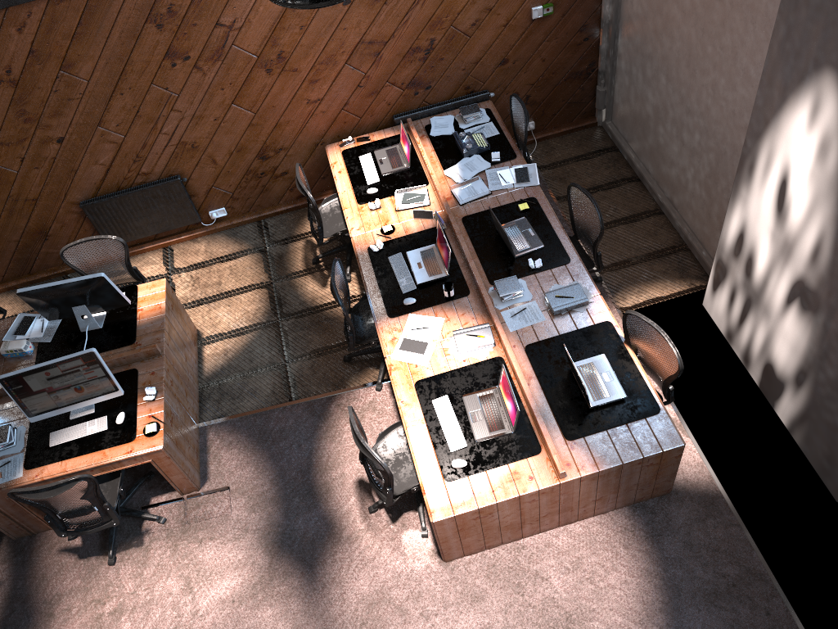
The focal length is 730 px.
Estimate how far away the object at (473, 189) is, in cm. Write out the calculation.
Endpoints: (456, 199), (486, 185)
Actual span ≈ 29.7 cm
Apparent span = √((486 - 456)² + (199 - 185)²) = 33 px
Distance from the camera = focal length · actual span / apparent span = 730 · 29.7 / 33 = 657.0 cm
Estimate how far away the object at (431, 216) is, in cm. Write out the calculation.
Endpoints: (413, 210), (444, 222)
Actual span ≈ 29.3 cm
Apparent span = √((444 - 413)² + (222 - 210)²) = 33 px
Distance from the camera = focal length · actual span / apparent span = 730 · 29.3 / 33 = 648.2 cm
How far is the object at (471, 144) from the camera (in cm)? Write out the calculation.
Endpoints: (456, 144), (489, 144)
Actual span ≈ 31.3 cm
Apparent span = 489 - 456 = 33 px
Distance from the camera = focal length · actual span / apparent span = 730 · 31.3 / 33 = 692.4 cm
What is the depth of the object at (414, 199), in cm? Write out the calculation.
Endpoints: (394, 201), (428, 195)
Actual span ≈ 31.0 cm
Apparent span = √((428 - 394)² + (201 - 195)²) = 35 px
Distance from the camera = focal length · actual span / apparent span = 730 · 31.0 / 35 = 646.6 cm
